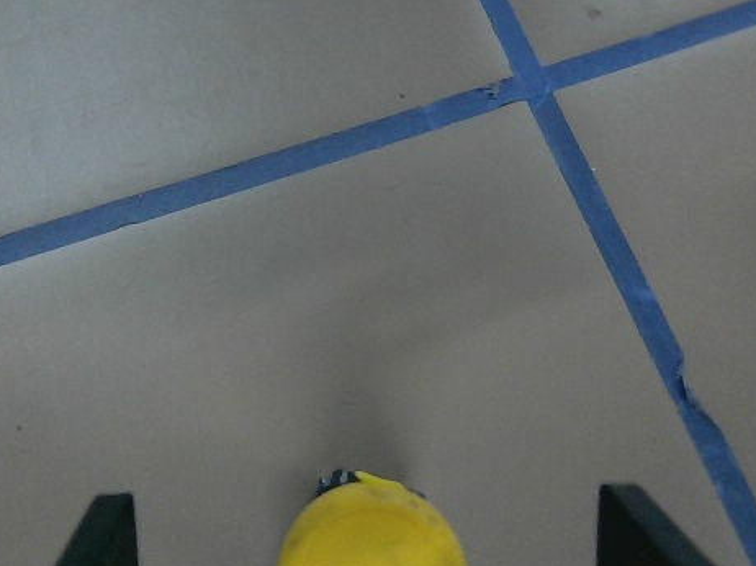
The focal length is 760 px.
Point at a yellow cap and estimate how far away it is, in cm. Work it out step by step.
Pixel: (373, 557)
Opposite edges: (283, 548), (460, 548)
Apparent size = 460 - 283 = 177 px
Real size ≈ 3.9 cm
Distance from the camera = focal length × real size / apparent size = 760 × 3.9 / 177 = 16.7 cm
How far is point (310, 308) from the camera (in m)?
0.245
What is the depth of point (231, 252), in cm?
25.2
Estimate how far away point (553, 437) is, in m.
0.232
